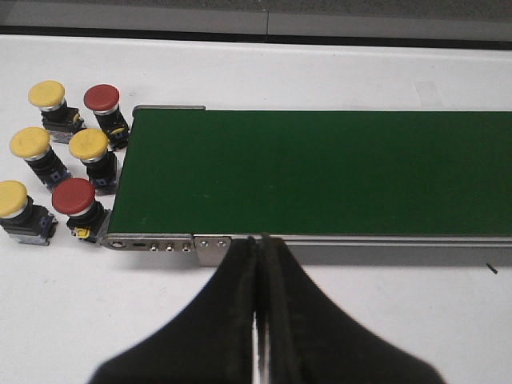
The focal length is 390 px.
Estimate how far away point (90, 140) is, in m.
0.397
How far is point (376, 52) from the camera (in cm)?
58.9
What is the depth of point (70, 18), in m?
0.585
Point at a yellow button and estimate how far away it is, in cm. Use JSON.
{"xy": [30, 142], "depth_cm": 39.5}
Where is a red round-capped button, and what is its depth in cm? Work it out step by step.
Location: (74, 195)
Endpoints: (52, 196), (94, 196)
Apparent size = 94 - 52 = 42 px
Physical size ~ 3.7 cm
Distance from the camera = focal length * physical size / apparent size = 390 * 3.7 / 42 = 34.4 cm
